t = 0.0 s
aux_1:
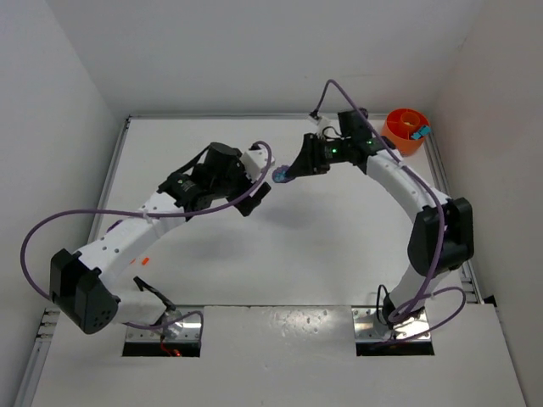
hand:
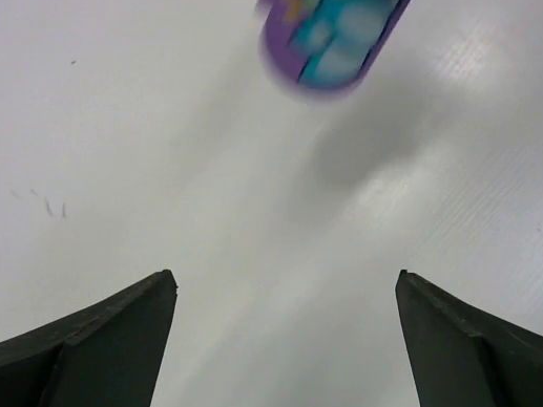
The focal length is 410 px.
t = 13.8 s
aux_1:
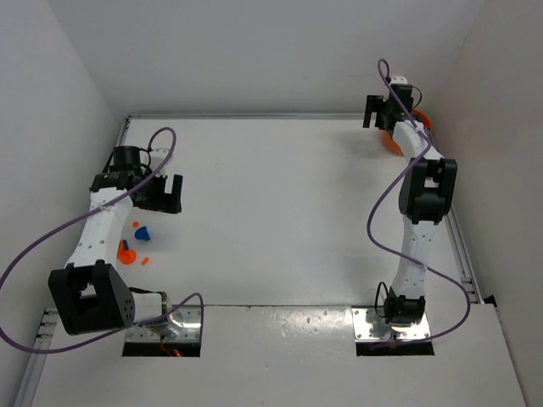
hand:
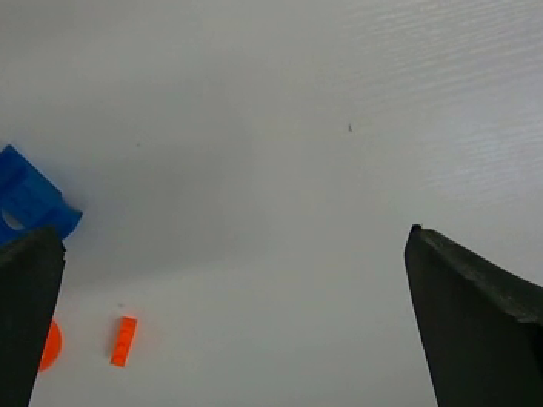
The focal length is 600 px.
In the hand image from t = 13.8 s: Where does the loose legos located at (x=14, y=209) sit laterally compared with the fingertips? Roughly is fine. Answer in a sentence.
Lining my fingers up with the loose legos located at (x=14, y=209) takes a sideways move of 4 inches left.

